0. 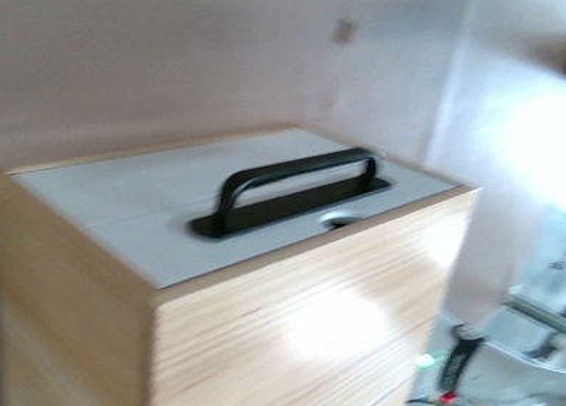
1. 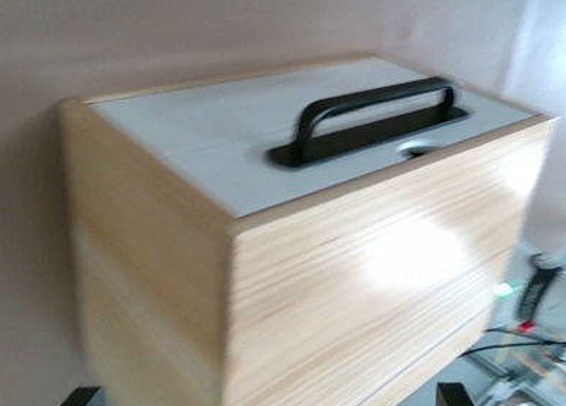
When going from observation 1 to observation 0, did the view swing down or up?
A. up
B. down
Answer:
A
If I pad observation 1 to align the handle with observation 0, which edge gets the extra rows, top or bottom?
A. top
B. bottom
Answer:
A
